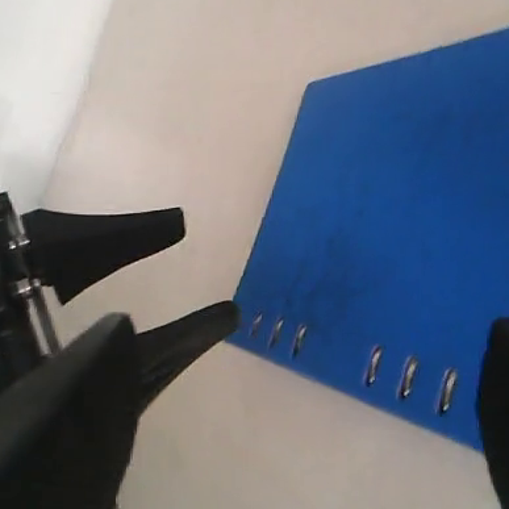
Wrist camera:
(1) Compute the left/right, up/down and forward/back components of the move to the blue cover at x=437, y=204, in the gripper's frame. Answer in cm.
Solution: right by 5.2, then down by 2.6, then forward by 14.1
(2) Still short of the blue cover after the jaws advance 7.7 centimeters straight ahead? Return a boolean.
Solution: true
